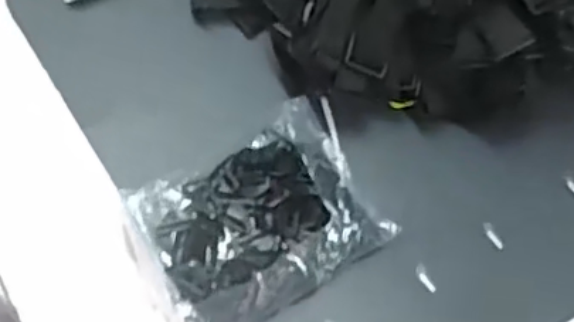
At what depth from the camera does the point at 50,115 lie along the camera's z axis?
664 millimetres

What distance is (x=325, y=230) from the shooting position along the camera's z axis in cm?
60.7

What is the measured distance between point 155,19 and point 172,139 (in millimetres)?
116

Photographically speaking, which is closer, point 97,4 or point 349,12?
point 349,12

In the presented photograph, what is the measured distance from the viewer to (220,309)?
590 mm

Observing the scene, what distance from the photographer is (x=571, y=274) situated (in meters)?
0.63

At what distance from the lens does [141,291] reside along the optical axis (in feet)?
1.93

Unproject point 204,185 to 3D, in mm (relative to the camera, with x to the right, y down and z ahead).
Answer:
(-63, 18, 632)

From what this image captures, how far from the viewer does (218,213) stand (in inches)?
24.55

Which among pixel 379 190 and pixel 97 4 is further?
pixel 97 4

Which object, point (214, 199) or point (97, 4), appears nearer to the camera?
point (214, 199)

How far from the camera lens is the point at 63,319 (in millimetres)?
583

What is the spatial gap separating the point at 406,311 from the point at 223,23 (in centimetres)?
28.4

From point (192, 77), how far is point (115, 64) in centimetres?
6.6

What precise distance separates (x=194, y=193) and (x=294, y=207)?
0.08 m

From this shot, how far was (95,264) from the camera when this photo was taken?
601 millimetres

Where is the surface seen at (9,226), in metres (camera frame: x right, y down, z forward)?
(-0.210, 0.049, 0.614)

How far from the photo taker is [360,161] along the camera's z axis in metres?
0.65

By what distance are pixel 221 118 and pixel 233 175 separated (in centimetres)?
6.5

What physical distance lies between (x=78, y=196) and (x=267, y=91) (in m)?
0.17

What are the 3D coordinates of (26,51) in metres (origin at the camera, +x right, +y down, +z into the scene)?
(-0.220, -0.092, 0.691)
